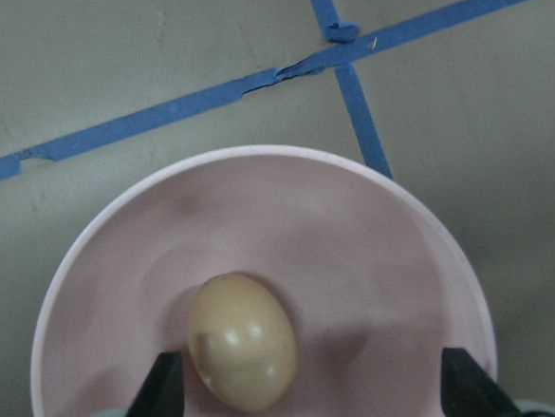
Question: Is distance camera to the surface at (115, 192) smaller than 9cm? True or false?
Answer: False

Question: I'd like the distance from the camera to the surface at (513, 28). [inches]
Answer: 8.1in

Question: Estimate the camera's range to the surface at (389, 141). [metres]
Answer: 0.207m

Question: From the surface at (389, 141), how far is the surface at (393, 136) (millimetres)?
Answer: 3mm

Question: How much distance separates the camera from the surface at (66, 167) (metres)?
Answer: 0.202m

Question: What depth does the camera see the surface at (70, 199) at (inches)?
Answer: 8.0in

